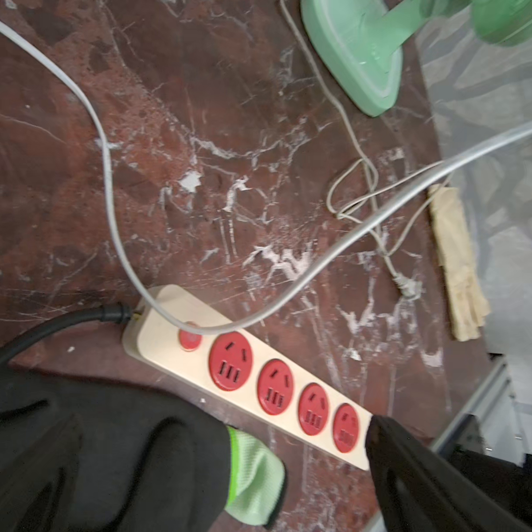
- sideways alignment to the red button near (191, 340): Left by 20 mm
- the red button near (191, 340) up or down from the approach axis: Down
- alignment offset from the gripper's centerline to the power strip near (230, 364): Right by 5 mm / down by 58 mm
